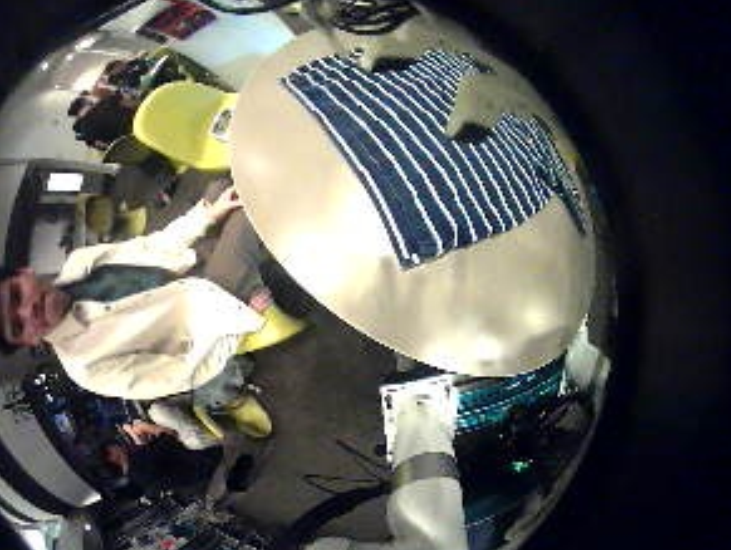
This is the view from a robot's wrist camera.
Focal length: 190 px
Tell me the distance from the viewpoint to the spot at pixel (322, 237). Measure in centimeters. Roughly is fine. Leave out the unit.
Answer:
27
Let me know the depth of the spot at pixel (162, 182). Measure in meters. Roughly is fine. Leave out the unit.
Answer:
1.05
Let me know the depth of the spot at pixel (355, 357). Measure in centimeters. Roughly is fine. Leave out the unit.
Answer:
104
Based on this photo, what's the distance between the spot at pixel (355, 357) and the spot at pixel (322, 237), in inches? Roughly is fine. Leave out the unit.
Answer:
37
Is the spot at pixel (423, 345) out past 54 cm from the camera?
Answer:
No
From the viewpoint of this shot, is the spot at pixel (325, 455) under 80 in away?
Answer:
Yes
